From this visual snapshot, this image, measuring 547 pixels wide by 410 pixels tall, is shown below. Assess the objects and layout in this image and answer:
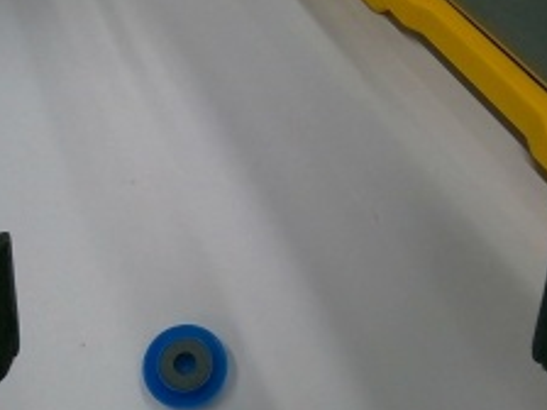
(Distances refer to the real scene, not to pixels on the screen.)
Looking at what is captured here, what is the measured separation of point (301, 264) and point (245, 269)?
2.2 centimetres

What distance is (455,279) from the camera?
0.213 m

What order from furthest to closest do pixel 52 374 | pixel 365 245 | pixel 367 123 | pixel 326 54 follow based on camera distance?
pixel 326 54, pixel 367 123, pixel 365 245, pixel 52 374

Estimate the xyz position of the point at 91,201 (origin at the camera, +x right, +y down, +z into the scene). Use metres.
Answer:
(-0.078, -0.002, 0.222)

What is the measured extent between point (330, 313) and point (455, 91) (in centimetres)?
13.4

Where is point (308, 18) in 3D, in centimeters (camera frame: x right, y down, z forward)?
(1.8, -10.2, 29.3)

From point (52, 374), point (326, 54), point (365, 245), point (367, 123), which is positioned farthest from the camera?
point (326, 54)

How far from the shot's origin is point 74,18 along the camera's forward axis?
0.285 meters

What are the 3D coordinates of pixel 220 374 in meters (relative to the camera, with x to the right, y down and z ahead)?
(-0.019, 0.059, 0.183)

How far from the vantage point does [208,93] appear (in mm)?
259

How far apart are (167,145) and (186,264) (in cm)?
6.2

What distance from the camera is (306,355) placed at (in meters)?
0.193

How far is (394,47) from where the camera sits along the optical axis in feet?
0.928

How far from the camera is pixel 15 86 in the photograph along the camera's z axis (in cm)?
25.5

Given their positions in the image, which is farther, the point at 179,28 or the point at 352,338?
the point at 179,28

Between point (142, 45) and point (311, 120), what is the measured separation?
0.328 feet

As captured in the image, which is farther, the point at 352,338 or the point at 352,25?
the point at 352,25

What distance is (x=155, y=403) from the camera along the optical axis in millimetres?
179

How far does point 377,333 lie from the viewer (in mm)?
199

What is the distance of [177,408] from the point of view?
179mm

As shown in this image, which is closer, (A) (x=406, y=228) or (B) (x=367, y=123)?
(A) (x=406, y=228)

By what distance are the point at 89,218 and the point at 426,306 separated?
139 mm
